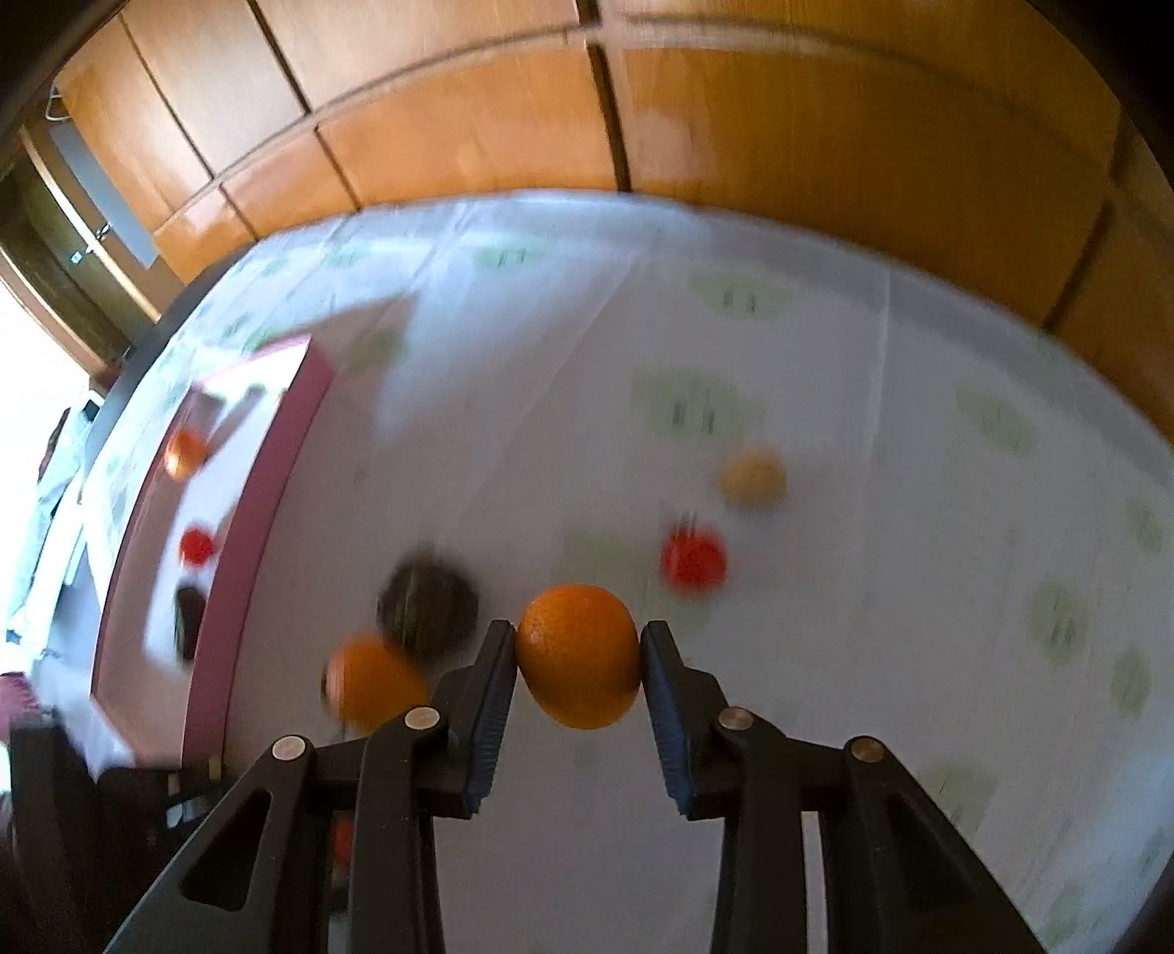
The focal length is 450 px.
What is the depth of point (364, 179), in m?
0.386
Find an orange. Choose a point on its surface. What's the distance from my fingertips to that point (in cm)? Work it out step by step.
Where the fingertips would meet: at (582, 638), depth ≈ 12.9 cm
Orange: at (577, 634), depth ≈ 10.0 cm
Ahead = object depth − fingertip depth = 10.0 − 12.9 = -2.9 cm
Right of the fingertips ≈ -0.1 cm
Down from the fingertips ≈ -0.9 cm
Total distance = √(ahead² + right² + down²) = √((-2.9)² + (-0.1)² + (-0.9)²) = 3.0 cm
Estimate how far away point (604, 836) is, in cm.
13.9
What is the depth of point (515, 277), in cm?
27.4
